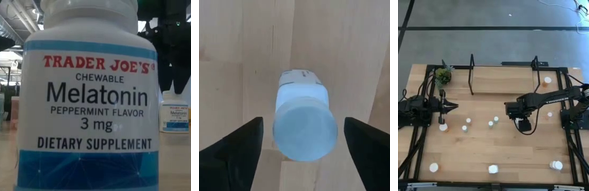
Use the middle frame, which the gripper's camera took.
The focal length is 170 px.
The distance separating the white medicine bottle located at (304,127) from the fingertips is 0.8 cm.
